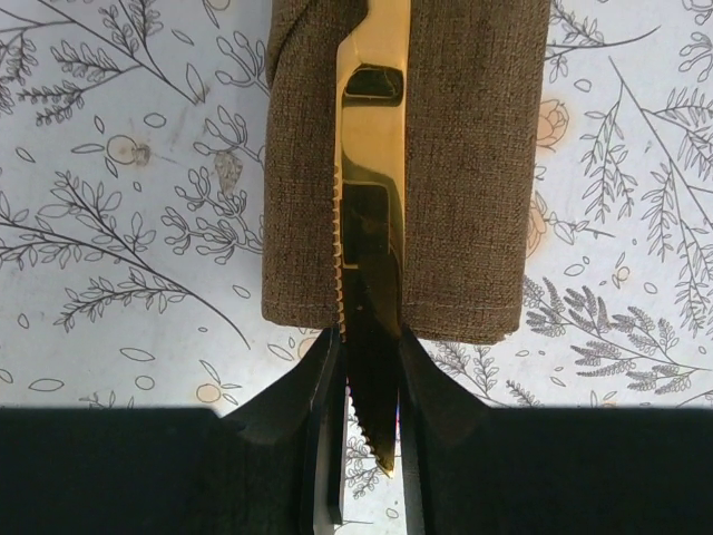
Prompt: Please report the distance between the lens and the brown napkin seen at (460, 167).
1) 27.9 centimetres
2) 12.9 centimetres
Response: 2)

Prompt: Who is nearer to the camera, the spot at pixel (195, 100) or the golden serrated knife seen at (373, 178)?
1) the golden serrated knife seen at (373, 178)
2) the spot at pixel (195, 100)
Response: 1)

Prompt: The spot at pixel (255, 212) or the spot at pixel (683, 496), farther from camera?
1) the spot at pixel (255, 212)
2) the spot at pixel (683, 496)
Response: 1)

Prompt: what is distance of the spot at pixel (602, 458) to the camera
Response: 3.1 centimetres

